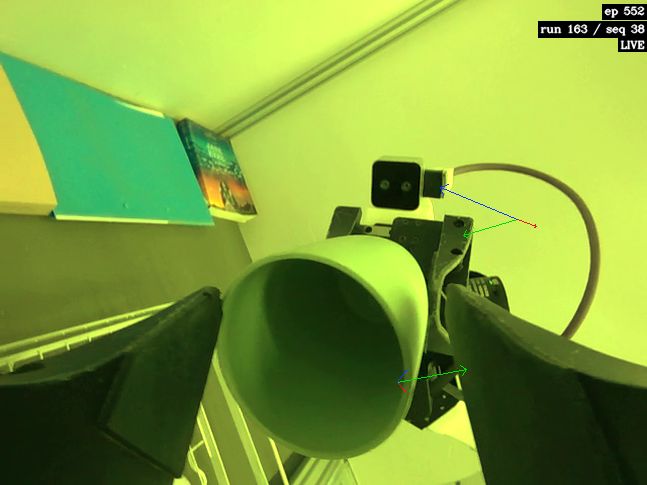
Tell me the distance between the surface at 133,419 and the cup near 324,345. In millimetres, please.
125mm
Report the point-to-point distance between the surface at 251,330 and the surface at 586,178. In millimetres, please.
756mm
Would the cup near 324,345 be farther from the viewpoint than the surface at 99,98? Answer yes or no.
No
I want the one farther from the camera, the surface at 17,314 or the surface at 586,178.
The surface at 586,178
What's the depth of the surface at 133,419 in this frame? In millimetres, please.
87mm
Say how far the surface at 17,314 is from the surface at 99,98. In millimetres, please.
386mm
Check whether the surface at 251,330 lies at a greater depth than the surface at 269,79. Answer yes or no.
No
